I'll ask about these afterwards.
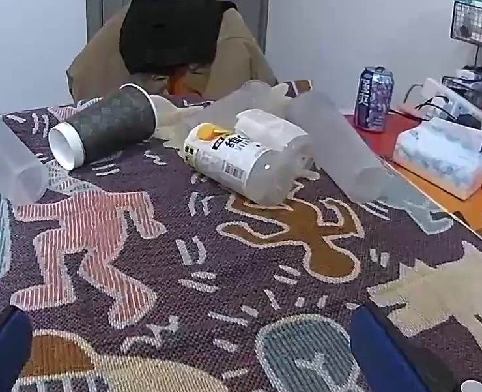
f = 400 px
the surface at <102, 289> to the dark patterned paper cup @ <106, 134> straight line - 238 mm
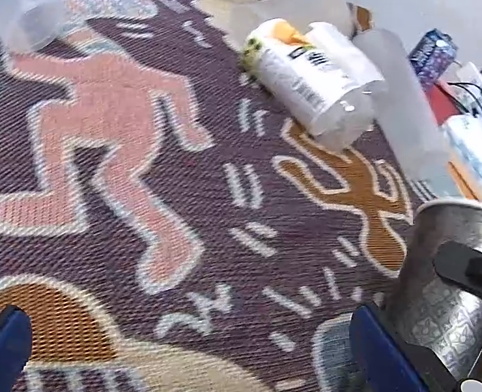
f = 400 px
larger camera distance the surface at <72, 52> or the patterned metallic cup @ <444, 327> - The surface at <72, 52>
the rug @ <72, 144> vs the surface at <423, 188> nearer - The rug @ <72, 144>
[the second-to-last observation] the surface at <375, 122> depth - 714 mm
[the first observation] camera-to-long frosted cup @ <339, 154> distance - 500 mm
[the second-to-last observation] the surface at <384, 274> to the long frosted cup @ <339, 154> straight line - 178 mm
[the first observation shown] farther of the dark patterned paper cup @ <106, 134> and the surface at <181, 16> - The surface at <181, 16>
